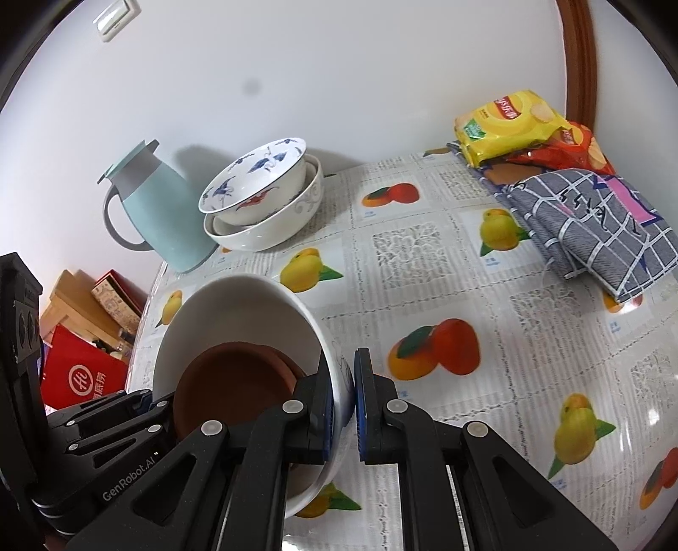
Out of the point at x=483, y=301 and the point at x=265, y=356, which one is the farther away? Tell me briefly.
The point at x=483, y=301.
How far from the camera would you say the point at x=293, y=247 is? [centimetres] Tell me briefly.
35 centimetres, roughly.
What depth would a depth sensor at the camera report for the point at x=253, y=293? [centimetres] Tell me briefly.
The depth is 13 centimetres.
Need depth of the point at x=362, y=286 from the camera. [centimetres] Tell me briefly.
28 centimetres from the camera.
